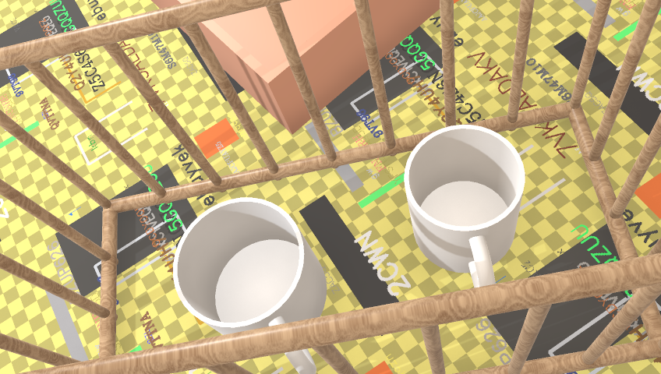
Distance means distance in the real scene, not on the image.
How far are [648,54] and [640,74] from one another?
2.0 cm

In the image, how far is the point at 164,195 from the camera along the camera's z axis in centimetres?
51.6

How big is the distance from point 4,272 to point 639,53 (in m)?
0.492

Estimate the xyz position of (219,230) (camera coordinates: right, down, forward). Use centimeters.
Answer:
(-7.8, 3.0, 45.3)

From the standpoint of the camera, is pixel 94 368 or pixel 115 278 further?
pixel 115 278

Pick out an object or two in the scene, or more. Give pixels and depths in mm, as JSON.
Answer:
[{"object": "mug", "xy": [249, 271], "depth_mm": 484}]

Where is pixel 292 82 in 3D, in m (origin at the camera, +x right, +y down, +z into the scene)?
(-0.029, -0.079, 0.487)

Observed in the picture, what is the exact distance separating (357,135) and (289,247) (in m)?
0.108

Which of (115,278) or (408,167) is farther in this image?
(115,278)

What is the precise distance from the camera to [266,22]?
58.7 cm

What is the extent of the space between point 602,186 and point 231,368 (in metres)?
0.298

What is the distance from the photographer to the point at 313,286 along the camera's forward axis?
43.1 centimetres

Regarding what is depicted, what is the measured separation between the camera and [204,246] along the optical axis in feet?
1.479

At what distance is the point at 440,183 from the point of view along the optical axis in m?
0.480

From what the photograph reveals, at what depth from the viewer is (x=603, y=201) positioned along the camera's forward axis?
449 mm

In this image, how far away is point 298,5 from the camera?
0.589 metres

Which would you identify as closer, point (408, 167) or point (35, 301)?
point (408, 167)

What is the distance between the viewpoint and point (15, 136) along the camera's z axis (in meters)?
0.416
